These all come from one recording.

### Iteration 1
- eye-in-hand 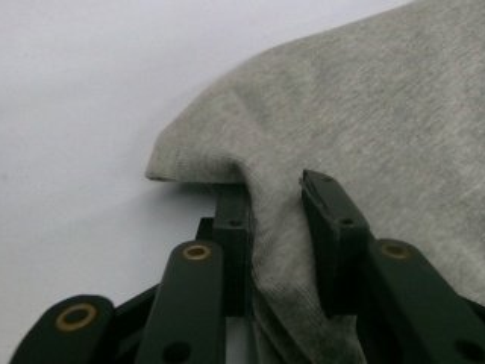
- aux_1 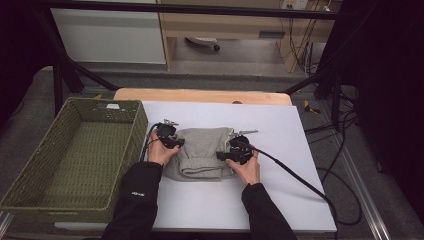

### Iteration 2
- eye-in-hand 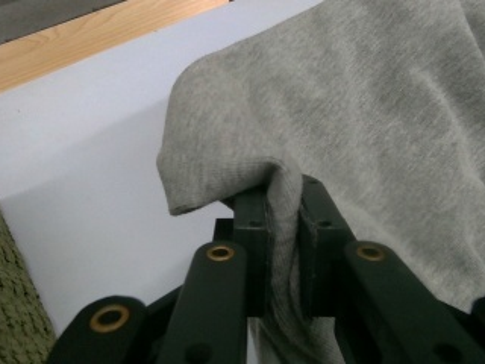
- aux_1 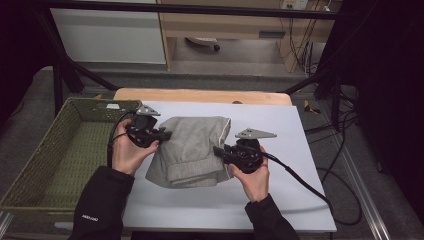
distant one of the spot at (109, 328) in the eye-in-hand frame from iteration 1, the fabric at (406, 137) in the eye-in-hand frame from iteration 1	fabric at (406, 137) in the eye-in-hand frame from iteration 1
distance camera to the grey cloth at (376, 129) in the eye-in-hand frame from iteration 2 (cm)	13.2
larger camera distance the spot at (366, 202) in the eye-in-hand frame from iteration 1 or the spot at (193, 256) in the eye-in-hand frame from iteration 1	spot at (366, 202) in the eye-in-hand frame from iteration 1
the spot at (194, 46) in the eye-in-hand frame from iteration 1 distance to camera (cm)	14.2
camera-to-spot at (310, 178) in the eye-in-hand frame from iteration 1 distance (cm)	8.6
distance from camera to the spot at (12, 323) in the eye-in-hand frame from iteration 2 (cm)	19.0
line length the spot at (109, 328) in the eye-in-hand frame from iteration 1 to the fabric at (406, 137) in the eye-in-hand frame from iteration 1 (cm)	9.0
